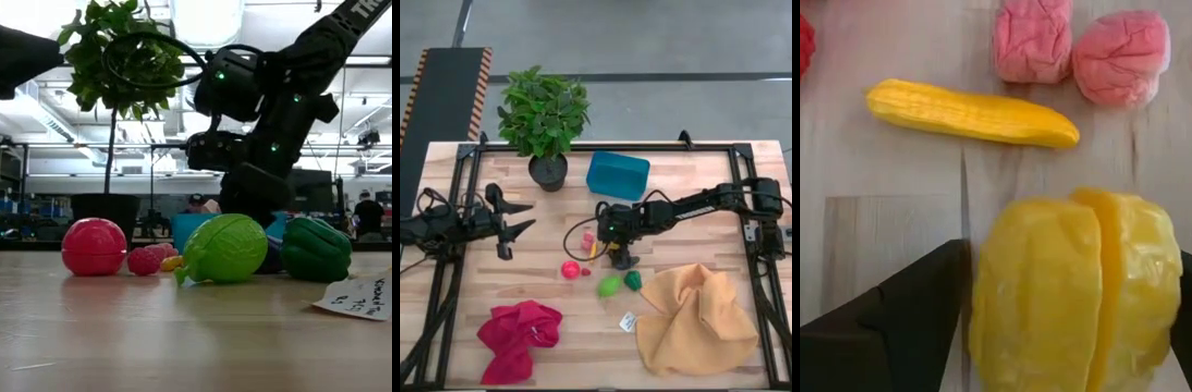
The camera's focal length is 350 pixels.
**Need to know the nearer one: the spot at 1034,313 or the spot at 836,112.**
The spot at 1034,313.

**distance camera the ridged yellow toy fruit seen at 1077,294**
7.4 cm.

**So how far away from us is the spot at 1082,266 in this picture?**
7.3 cm.

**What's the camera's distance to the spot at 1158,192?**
10.9 cm.

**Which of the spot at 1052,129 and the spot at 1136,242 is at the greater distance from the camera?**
The spot at 1052,129.

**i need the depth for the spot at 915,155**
11.7 cm.

